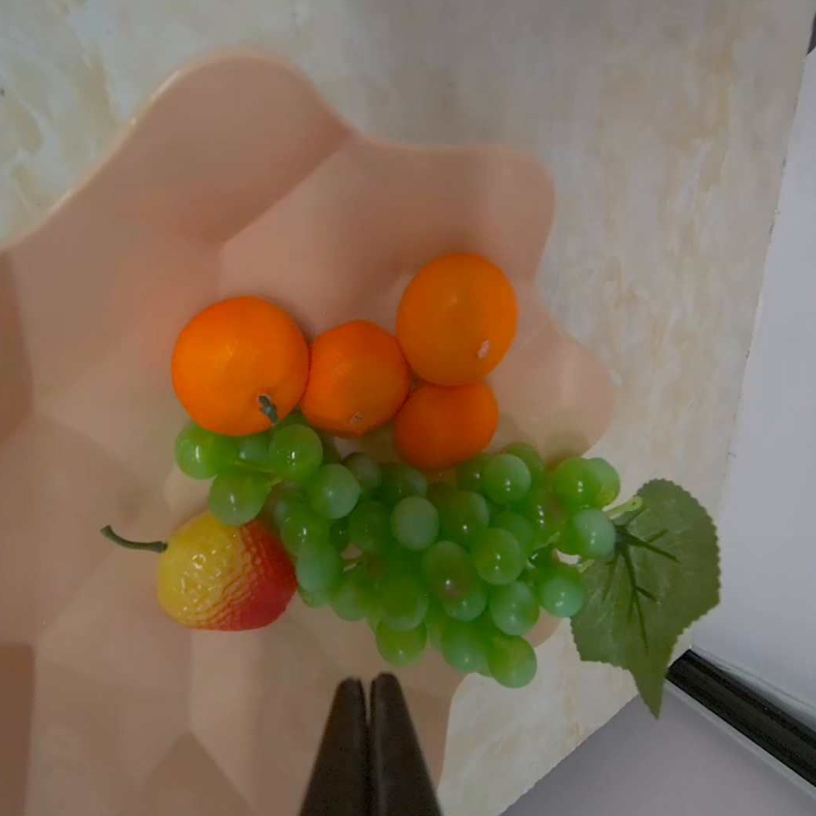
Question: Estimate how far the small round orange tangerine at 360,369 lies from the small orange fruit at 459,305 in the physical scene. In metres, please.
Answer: 0.039m.

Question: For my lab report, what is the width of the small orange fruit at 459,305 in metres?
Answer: 0.043m.

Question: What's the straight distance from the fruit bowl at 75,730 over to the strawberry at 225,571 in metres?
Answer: 0.062m.

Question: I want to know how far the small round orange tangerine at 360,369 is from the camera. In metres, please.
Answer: 0.182m.

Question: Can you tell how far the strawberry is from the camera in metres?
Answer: 0.178m.

